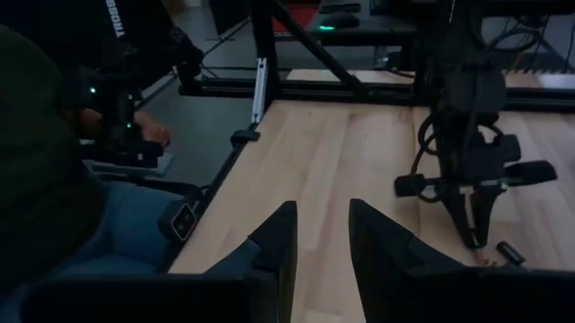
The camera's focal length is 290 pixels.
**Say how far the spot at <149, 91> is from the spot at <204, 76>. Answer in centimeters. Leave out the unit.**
228.3

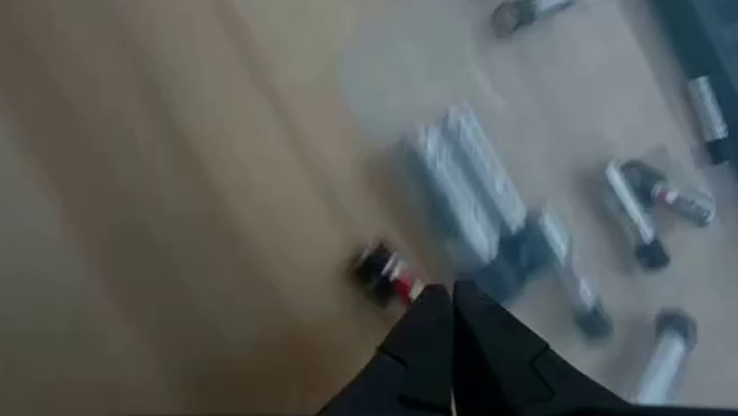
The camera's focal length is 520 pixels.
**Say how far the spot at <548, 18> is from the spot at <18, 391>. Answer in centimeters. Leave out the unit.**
19.9

